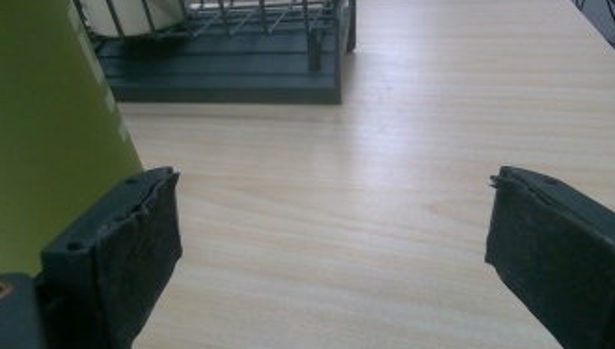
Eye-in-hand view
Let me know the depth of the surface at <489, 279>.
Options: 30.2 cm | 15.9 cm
15.9 cm

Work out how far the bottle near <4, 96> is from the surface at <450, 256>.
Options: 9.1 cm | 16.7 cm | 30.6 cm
16.7 cm

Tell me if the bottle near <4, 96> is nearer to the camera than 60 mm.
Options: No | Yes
No

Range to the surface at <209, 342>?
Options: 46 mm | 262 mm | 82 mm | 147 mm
147 mm

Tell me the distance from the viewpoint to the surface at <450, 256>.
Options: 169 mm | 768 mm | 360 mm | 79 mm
169 mm

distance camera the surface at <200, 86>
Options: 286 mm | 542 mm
286 mm

